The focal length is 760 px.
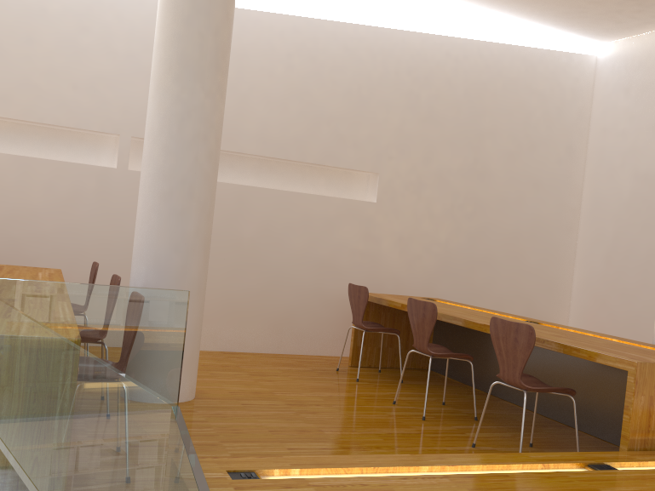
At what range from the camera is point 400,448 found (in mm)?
3728

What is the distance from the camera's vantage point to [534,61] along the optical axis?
719cm

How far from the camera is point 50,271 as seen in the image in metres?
5.08

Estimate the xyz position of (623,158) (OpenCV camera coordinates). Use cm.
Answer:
(277, -81, 694)

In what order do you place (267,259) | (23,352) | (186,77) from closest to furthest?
(23,352) < (186,77) < (267,259)

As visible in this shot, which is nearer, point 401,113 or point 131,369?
point 131,369

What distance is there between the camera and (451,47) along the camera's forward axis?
6.88m

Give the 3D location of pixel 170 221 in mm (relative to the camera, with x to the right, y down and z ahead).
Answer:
(-858, -130, 4204)

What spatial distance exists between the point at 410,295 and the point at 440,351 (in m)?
2.09

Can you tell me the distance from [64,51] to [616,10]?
4476 millimetres

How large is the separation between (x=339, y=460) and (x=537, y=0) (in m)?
4.99

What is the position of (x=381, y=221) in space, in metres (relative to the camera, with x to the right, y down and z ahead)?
(0.48, -0.21, 6.71)

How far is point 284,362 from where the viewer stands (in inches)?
237

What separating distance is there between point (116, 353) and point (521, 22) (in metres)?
5.80

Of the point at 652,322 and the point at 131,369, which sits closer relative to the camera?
the point at 131,369

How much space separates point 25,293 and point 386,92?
4857 millimetres

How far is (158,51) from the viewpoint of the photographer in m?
4.27

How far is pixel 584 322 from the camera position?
722 centimetres

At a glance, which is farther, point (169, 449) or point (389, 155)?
point (389, 155)

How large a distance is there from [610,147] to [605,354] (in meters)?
4.31

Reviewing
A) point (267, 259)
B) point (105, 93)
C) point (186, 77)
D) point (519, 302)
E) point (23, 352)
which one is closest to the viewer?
point (23, 352)

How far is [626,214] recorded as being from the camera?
6834 mm

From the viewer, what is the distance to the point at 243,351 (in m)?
6.32
